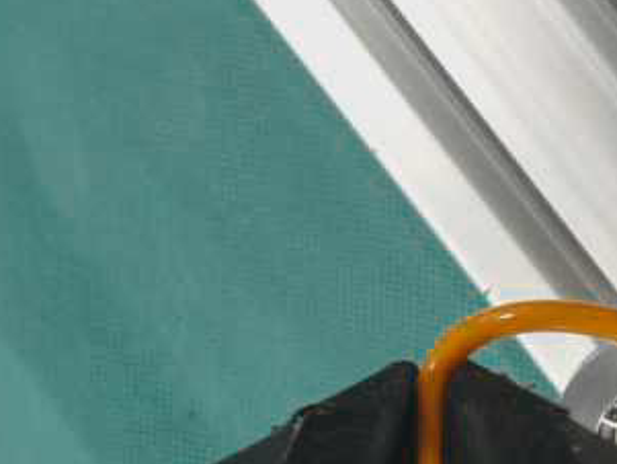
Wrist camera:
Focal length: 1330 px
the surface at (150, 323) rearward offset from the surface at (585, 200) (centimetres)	5.4
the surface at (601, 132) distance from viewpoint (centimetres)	21.9
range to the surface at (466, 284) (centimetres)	25.4
